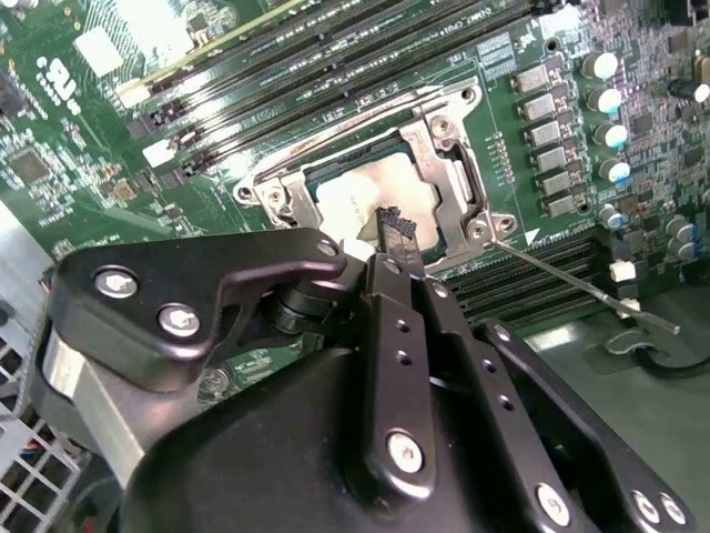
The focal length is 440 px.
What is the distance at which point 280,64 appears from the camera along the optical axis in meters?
0.15

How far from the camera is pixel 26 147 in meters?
0.17

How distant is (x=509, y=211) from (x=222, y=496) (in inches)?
6.32

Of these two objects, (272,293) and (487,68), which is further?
(487,68)

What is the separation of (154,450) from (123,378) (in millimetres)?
17

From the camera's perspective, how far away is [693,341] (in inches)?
7.02

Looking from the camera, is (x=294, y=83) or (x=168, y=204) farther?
(x=168, y=204)

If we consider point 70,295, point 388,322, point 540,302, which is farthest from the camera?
point 540,302

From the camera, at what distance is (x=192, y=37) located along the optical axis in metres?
0.15

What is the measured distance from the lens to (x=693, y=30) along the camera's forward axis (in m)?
0.15

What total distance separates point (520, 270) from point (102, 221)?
18.2 cm

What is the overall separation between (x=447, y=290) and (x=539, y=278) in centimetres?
8.6

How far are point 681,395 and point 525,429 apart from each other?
0.13 m

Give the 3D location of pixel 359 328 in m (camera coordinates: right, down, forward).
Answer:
(0.001, 0.015, 0.100)

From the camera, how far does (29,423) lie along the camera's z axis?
0.22 meters

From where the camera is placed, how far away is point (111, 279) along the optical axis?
0.07m

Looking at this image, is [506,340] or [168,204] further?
[168,204]

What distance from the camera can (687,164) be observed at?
172 millimetres

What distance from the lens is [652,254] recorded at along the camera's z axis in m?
0.19

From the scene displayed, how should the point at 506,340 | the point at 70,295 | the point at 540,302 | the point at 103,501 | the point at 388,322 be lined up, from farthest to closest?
the point at 103,501 → the point at 540,302 → the point at 506,340 → the point at 388,322 → the point at 70,295

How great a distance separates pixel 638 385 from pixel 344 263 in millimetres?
142

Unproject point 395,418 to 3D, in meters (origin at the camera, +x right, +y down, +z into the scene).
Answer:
(0.007, 0.025, 0.070)

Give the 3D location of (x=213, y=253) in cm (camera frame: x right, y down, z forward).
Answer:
(-3.0, -0.2, 9.3)
